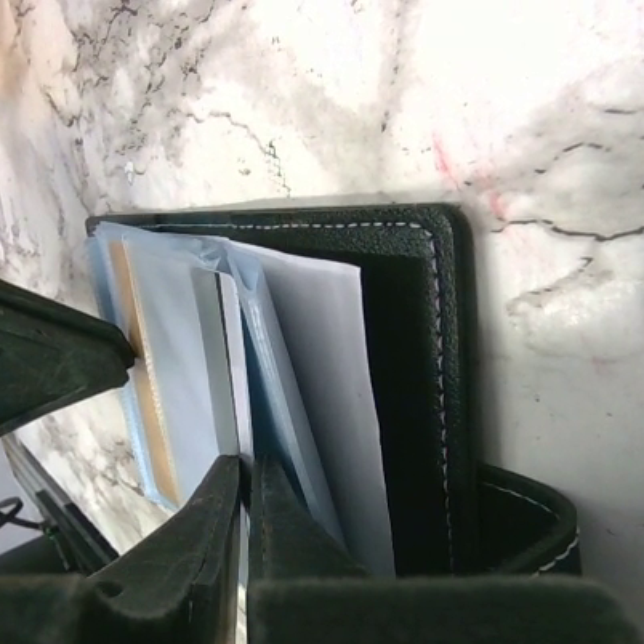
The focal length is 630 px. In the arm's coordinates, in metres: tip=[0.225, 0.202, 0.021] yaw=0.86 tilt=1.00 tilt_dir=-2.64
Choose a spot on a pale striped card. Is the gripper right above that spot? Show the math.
Pale striped card: at (213, 358)
Where the gripper would land: (289, 451)
Gap right in the image ≈ -0.015 m
Gap up in the image ≈ 0.022 m
Image right, in the arm's axes = (cos(yaw), sin(yaw)) = (cos(0.86), sin(0.86)) = (0.652, 0.758)
Image up, in the arm's axes = (-sin(yaw), cos(yaw)) = (-0.758, 0.652)
Move = gap right · image right + gap up · image up = -0.015 · (0.652, 0.758) + 0.022 · (-0.758, 0.652) = (-0.026, 0.003) m
Goal = tip + move = (0.225, 0.202) + (-0.026, 0.003) = (0.199, 0.205) m
Distance to move = √((-0.026)² + 0.003²) = 0.026 m
Lined up (within 0.02 m)? 0.026 ≥ 0.02, so no
